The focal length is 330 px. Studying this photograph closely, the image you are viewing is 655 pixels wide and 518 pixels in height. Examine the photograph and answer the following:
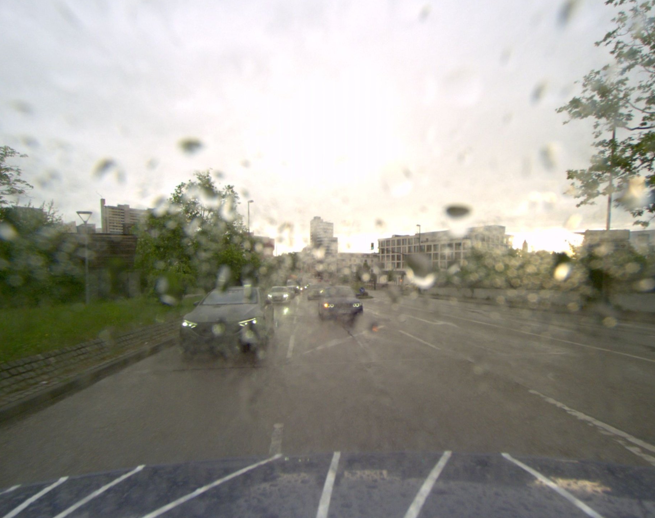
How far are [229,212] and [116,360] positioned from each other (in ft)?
120

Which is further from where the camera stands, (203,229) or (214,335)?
(203,229)

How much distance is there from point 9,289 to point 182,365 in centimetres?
1656

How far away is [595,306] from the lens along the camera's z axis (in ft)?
55.6

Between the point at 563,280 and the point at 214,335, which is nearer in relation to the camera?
the point at 214,335

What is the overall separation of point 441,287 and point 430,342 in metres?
33.0

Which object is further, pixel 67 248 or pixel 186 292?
pixel 67 248

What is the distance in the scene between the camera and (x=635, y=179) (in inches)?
484

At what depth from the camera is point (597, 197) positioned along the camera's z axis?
13.4 m

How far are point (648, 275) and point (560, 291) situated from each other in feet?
14.7

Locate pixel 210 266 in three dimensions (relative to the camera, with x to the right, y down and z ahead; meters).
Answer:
(-12.48, 0.98, 35.78)

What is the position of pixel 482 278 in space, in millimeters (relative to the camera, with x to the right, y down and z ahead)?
(15324, 2039, 31729)

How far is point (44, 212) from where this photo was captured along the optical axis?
82.0 feet

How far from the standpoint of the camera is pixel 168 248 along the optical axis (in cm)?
3866

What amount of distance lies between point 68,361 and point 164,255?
123 feet

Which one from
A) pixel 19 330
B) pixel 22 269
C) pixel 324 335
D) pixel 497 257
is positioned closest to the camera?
pixel 19 330

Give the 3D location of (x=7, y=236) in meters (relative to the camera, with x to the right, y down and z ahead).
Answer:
(-18.10, -1.16, 19.35)

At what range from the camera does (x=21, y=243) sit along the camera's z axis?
22.1 m

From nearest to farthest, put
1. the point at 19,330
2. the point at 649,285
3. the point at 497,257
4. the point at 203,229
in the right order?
the point at 19,330 < the point at 649,285 < the point at 203,229 < the point at 497,257

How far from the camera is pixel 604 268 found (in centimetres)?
1763

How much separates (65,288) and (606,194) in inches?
1192

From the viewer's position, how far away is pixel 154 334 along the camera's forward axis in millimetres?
9243

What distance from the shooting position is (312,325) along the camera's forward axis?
41.6 feet
